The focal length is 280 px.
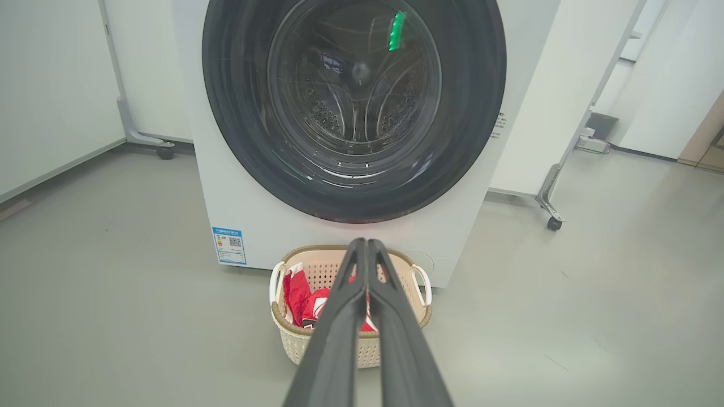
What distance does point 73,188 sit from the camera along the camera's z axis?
30.88 inches

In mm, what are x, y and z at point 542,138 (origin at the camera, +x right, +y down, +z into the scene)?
(726, -316, 1125)

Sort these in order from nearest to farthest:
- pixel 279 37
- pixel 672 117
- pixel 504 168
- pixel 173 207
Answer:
pixel 279 37
pixel 173 207
pixel 504 168
pixel 672 117

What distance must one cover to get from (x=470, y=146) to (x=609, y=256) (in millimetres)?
911

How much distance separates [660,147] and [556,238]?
109.35 inches

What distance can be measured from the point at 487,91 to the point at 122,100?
4.193ft

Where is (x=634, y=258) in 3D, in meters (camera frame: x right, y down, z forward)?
(1.006, 0.162, 1.003)

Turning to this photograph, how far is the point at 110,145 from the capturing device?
1.011 metres

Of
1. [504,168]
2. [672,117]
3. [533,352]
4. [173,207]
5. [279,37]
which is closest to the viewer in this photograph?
[279,37]

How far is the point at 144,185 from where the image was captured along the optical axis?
0.881 m

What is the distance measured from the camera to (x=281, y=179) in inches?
22.08

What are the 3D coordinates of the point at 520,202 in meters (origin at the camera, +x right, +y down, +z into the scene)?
(0.721, -0.059, 1.284)

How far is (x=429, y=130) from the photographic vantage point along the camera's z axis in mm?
515

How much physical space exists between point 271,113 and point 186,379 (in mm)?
486

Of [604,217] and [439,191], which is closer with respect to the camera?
[439,191]

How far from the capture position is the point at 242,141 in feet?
1.729

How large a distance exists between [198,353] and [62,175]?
859mm

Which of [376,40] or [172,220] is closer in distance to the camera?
[376,40]

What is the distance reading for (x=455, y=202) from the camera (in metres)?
0.590

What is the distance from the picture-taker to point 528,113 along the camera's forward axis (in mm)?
1084

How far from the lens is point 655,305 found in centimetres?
79.2

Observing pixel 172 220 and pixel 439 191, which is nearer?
pixel 439 191

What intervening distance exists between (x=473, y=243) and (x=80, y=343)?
987 millimetres
